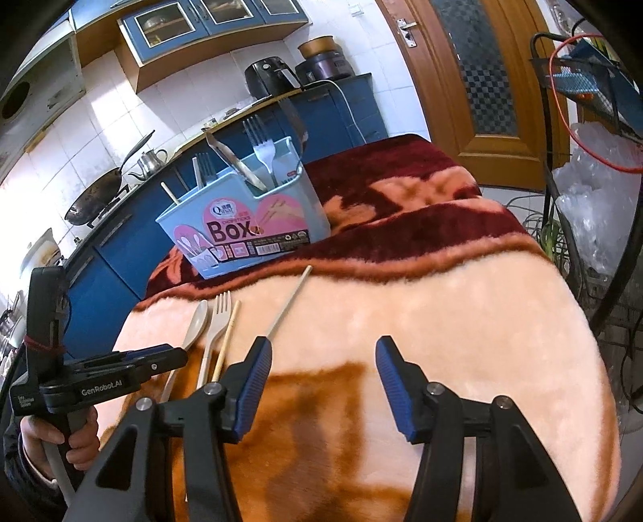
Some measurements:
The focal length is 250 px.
The spoon — depth (metres)? Number only. 0.230
Which is nearer to the camera, would you say: the surface at (380, 361) or the utensil box? surface at (380, 361)
Depth estimate for the surface at (359, 482), please. Use metres. Number only. 0.089
